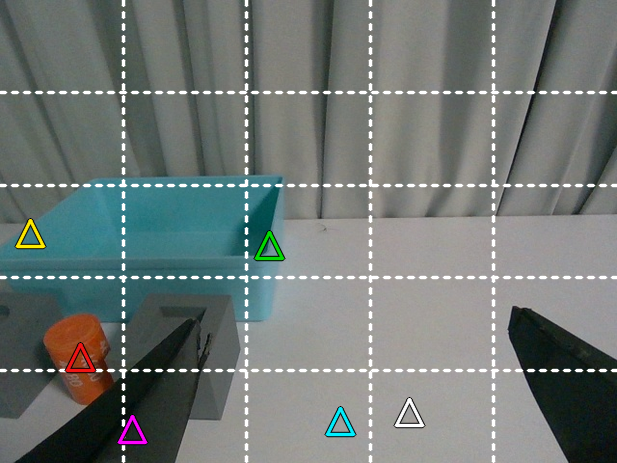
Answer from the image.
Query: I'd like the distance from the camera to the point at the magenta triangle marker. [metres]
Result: 0.069 m
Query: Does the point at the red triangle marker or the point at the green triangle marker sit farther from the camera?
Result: The point at the green triangle marker
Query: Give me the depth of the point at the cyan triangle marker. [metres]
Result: 0.362 m
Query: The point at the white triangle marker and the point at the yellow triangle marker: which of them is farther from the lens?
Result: The point at the yellow triangle marker
